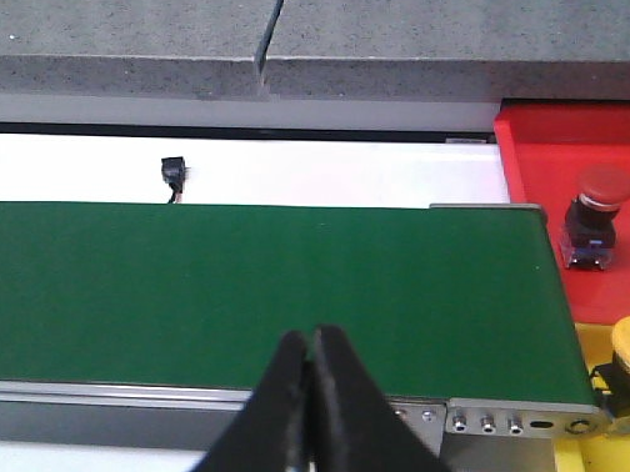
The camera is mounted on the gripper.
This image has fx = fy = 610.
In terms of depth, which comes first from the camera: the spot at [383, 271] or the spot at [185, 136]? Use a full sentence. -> Comparing how far the spot at [383, 271] and the spot at [185, 136] are from the camera, the nearer is the spot at [383, 271].
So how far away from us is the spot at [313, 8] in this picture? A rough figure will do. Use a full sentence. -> From the viewpoint of this photo, the spot at [313, 8] is 612 millimetres away.
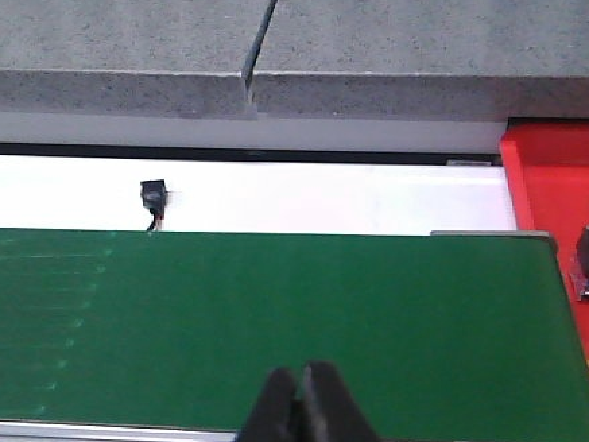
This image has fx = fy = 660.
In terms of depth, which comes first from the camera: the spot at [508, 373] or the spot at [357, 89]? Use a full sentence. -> Comparing how far the spot at [508, 373] and the spot at [357, 89] are from the camera, the nearer is the spot at [508, 373].
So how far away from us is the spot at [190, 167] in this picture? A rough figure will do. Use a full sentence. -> From the viewpoint of this photo, the spot at [190, 167] is 620 millimetres away.
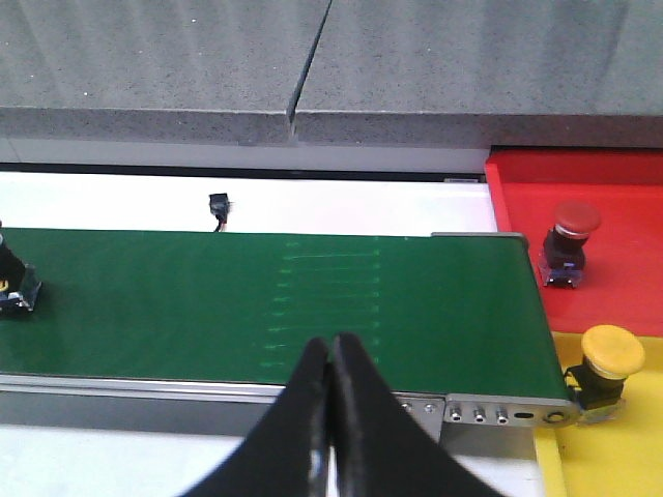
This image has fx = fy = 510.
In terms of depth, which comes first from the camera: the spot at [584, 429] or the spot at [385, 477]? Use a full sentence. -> Comparing how far the spot at [584, 429] and the spot at [385, 477] are from the camera, the nearer is the spot at [385, 477].
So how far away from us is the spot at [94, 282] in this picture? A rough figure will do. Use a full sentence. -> From the viewpoint of this photo, the spot at [94, 282] is 412 millimetres away.
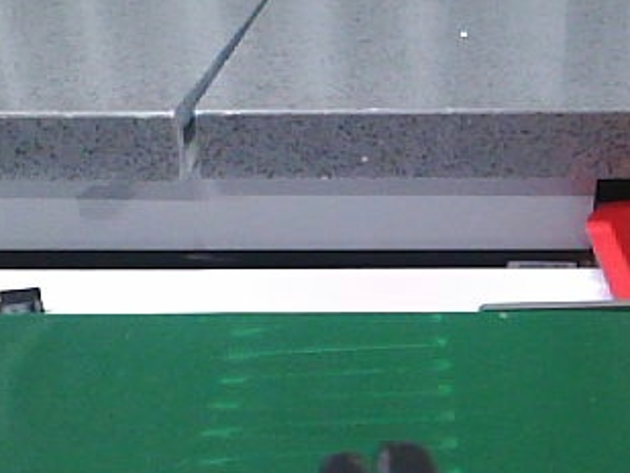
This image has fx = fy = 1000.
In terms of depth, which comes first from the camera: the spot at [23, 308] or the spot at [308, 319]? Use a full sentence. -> Comparing how far the spot at [23, 308] and the spot at [308, 319] are from the camera, the nearer is the spot at [308, 319].
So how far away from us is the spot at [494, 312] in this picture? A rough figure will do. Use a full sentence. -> From the viewpoint of this photo, the spot at [494, 312] is 377 millimetres away.
